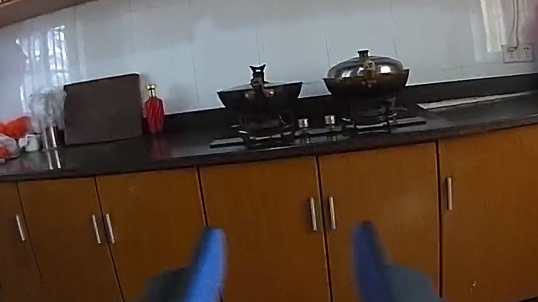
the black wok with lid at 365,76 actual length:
28 cm
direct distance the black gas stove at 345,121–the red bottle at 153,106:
84 cm
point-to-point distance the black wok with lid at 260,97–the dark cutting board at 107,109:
82 cm
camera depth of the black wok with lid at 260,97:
141 cm
